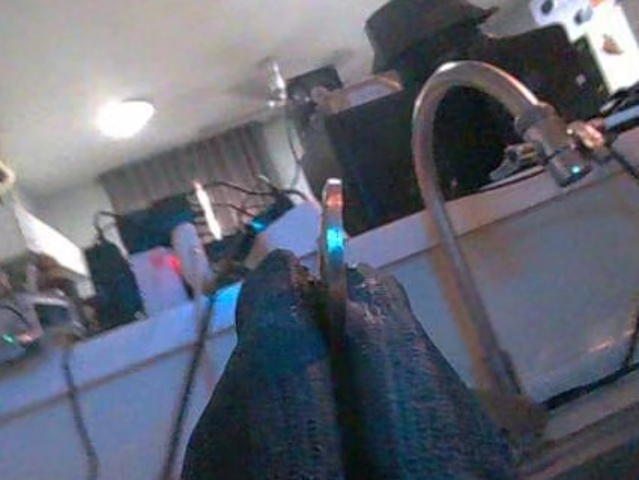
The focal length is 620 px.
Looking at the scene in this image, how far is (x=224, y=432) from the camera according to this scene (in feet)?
0.208

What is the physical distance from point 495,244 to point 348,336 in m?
0.553

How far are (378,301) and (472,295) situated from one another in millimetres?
480

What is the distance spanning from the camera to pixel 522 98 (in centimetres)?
39.0

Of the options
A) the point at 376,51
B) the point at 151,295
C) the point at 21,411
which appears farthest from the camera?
the point at 376,51

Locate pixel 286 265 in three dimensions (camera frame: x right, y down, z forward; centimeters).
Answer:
(-0.5, 0.4, 9.4)

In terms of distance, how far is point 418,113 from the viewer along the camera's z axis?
505 mm

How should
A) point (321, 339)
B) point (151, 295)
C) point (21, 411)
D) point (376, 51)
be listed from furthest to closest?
point (376, 51)
point (151, 295)
point (21, 411)
point (321, 339)

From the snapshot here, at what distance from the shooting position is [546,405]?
59.2 cm

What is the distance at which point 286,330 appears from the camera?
0.074 m

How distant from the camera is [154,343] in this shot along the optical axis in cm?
50.8

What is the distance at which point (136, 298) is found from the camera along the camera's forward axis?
0.575 metres

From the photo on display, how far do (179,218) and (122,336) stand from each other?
0.128 metres

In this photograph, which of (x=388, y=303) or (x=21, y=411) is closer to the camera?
(x=388, y=303)

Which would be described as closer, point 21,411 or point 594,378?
point 21,411

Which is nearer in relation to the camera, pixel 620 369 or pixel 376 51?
pixel 620 369

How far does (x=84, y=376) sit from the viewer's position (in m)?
0.493

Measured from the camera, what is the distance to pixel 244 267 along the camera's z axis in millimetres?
550

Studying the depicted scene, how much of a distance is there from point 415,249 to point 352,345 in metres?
0.502

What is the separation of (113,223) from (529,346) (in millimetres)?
429

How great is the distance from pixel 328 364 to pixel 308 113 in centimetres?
76.1

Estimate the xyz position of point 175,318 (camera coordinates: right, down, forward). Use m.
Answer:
(-0.126, 0.069, 0.513)

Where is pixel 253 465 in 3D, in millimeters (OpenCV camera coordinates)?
(-7, 22, 59)
